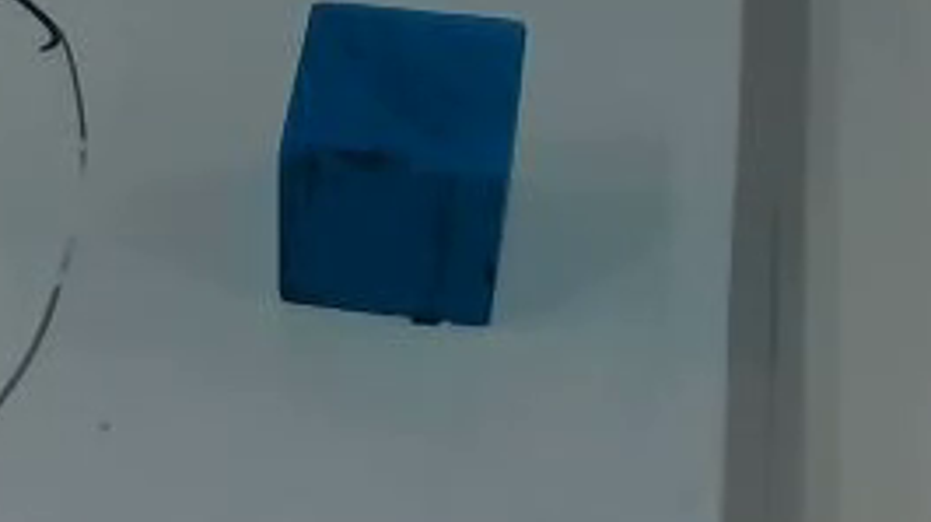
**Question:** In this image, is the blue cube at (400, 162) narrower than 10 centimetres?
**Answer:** Yes.

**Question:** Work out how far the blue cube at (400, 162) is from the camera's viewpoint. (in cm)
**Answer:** 45.2

